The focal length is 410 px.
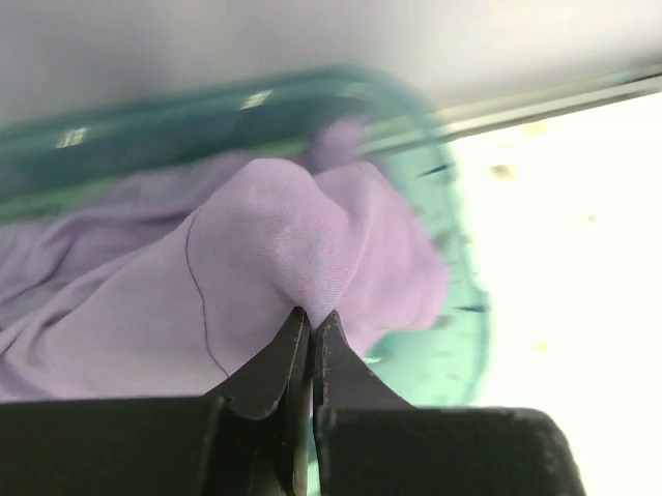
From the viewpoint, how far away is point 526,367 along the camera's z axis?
395 mm

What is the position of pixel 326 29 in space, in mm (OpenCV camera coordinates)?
(-3, -158, 292)

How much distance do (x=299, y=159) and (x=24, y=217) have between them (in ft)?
0.64

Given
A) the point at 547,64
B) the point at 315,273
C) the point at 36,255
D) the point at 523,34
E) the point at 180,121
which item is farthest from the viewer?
the point at 547,64

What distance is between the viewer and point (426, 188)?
30.5cm

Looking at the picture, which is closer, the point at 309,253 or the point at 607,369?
the point at 309,253

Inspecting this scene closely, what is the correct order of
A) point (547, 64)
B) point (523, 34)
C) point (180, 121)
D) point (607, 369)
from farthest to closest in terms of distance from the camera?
point (607, 369) > point (547, 64) > point (523, 34) > point (180, 121)

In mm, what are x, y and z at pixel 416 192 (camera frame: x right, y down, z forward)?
(65, -42, 305)

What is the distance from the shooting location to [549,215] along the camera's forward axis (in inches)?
15.89

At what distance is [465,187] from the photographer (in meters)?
0.38

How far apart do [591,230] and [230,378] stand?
1.465ft

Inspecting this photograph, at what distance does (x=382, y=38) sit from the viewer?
31.1cm

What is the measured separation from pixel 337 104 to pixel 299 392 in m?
0.23

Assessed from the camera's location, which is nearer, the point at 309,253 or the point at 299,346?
the point at 299,346

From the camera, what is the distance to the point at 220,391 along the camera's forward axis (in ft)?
0.25

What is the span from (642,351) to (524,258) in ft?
0.61

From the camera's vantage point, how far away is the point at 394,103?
293 mm

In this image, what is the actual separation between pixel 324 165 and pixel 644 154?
1.260ft

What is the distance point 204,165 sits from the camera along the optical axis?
0.29 metres

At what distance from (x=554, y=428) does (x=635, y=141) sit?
0.53 metres

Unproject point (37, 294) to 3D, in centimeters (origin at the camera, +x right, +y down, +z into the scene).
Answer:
(-19.7, 3.1, 27.1)

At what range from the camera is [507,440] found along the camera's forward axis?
0.03 meters

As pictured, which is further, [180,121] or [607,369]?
[607,369]
